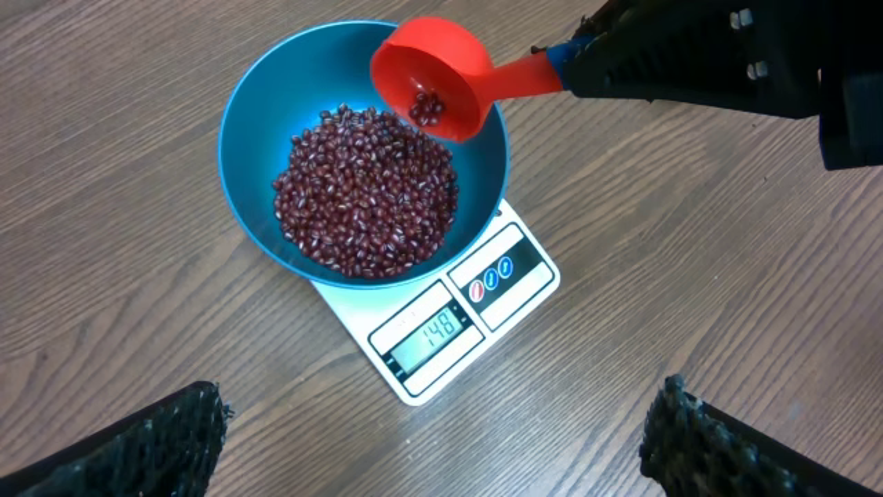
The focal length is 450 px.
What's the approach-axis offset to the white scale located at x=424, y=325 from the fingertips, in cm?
Close to 19.5 cm.
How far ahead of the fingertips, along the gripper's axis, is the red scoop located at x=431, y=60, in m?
About 0.150 m, forward only.
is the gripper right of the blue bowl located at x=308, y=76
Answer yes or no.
yes
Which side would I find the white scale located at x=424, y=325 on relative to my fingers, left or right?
Left, that's it.
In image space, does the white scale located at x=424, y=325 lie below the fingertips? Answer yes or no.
No.
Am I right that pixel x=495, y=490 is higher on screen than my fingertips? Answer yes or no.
No.
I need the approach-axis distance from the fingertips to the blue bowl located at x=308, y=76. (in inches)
Roughly 9.7 in ahead of the tips.
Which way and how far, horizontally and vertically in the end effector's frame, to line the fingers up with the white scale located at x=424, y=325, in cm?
It's 1.3 cm to the left and 11.8 cm down.
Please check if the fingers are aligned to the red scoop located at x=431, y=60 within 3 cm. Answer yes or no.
no
